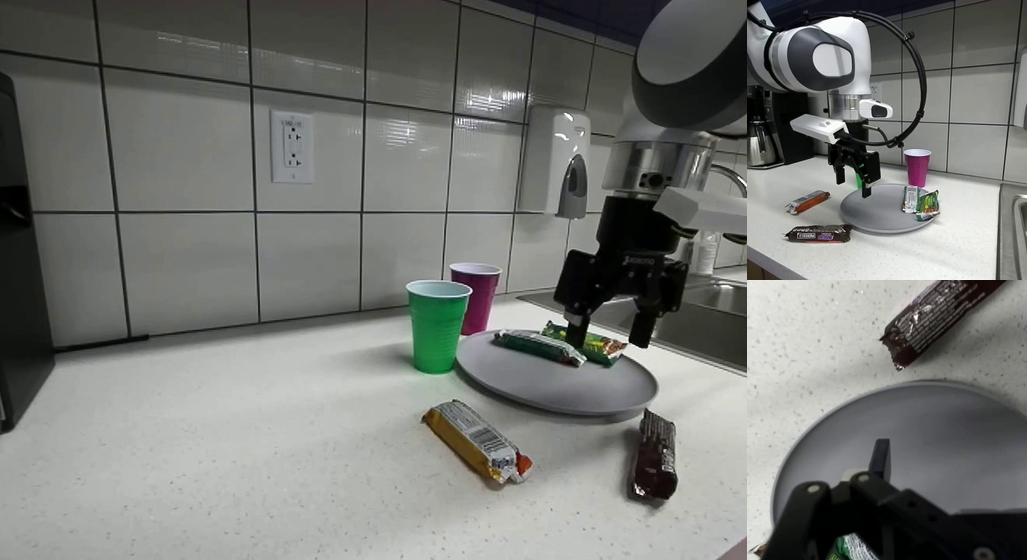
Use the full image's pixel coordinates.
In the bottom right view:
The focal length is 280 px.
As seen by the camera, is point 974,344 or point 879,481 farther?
point 974,344

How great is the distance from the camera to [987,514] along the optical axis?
0.297 feet

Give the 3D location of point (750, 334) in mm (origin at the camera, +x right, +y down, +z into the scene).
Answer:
(-98, -62, 216)

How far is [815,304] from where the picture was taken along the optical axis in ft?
0.680

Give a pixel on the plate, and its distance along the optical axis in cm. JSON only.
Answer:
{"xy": [934, 424], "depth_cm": 24.1}

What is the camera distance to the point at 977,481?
0.867 ft

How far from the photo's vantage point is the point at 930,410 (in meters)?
0.235

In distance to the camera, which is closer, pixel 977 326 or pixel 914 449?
pixel 977 326

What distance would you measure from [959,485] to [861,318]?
0.172 meters

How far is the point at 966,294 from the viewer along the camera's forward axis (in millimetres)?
179

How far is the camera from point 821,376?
0.228 metres

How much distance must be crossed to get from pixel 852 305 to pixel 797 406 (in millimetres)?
92

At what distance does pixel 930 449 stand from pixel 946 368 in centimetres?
7.3

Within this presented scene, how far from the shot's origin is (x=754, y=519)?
0.281 m

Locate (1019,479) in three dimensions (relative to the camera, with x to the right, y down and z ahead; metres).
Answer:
(0.126, 0.056, 0.262)

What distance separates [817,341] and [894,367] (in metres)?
0.061

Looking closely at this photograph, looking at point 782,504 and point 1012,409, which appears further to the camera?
point 782,504

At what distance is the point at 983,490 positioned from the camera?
26.8 cm
